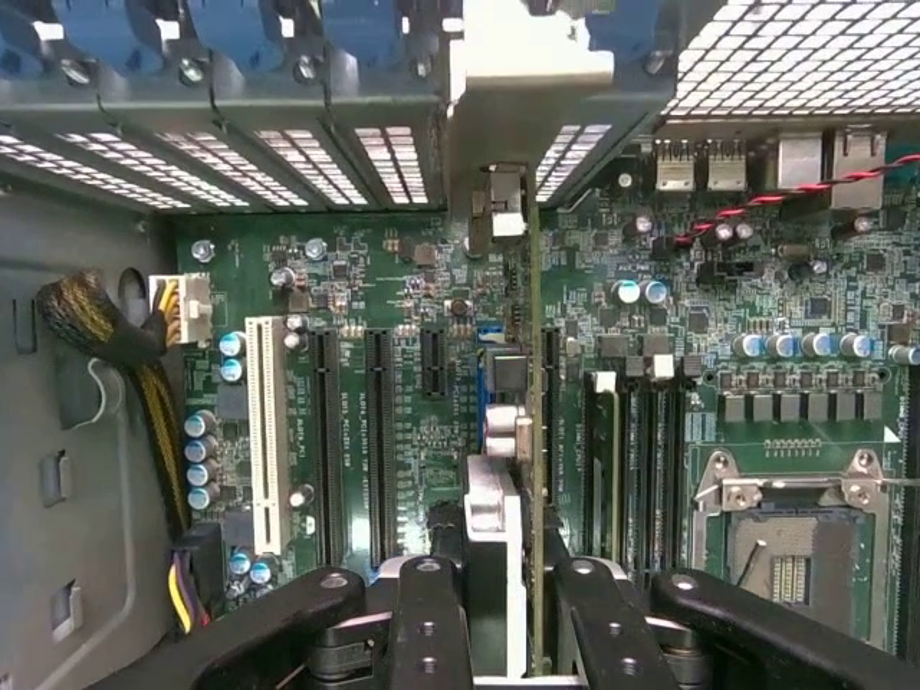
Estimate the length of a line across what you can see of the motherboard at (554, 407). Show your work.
Real size ≈ 27.5 cm
Endpoints: (186, 400), (908, 415)
Apparent size = sqrt((908 - 186)^2 + (415 - 400)^2) = 722 px
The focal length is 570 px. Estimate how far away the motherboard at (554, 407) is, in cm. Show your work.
Depth = focal length * real size / apparent size = 570 * 27.5 / 722 = 21.7 cm
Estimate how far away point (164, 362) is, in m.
0.20
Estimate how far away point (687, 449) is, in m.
0.21
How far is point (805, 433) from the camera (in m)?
0.21
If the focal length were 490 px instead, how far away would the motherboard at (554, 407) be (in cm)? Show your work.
Depth = focal length * real size / apparent size = 490 * 27.5 / 722 = 18.7 cm
